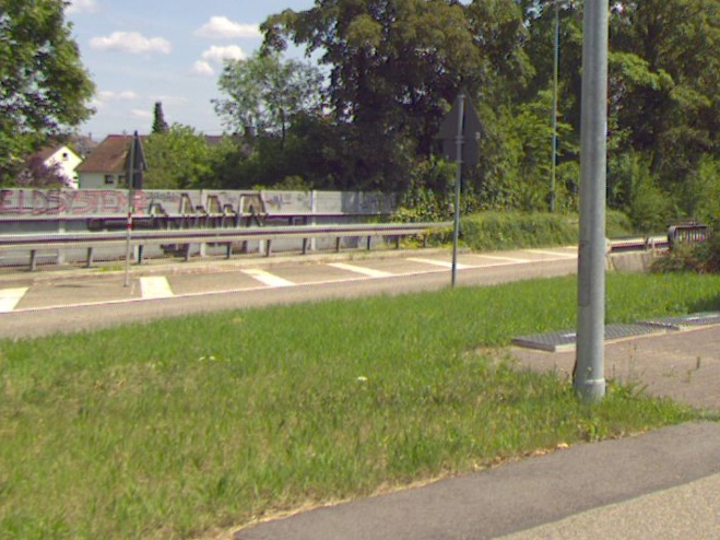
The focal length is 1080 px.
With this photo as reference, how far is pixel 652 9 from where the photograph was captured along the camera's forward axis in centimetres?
4970

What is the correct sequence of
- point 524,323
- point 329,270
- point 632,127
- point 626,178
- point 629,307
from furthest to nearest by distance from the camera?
point 632,127 → point 626,178 → point 329,270 → point 629,307 → point 524,323

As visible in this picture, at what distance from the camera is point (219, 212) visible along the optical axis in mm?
26901

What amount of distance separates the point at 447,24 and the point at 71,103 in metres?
11.4

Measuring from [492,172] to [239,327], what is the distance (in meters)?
26.8

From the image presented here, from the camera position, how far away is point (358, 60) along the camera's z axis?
107ft

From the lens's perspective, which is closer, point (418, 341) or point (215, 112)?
point (418, 341)

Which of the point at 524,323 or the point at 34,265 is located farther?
the point at 34,265

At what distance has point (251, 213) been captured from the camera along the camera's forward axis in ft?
91.2

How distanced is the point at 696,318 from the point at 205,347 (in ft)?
14.0

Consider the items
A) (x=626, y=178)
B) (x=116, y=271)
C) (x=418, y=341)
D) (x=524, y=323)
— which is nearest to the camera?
(x=418, y=341)

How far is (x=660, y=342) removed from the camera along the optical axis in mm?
8316

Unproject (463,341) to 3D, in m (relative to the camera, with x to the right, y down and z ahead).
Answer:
(0.72, 0.47, 7.47)

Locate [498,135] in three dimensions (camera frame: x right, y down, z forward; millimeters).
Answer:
(4718, -4393, 36160)

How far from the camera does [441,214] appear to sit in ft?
112

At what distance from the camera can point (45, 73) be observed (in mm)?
22561

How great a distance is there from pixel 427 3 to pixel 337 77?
5256mm

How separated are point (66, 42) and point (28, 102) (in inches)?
56.2

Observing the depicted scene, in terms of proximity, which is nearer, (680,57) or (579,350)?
(579,350)

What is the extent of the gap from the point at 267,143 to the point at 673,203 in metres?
19.6

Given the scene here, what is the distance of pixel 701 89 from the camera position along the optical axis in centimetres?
4454

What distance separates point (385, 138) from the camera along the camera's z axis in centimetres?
3243

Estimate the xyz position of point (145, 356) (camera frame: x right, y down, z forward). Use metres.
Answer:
(-1.62, 0.63, 8.48)
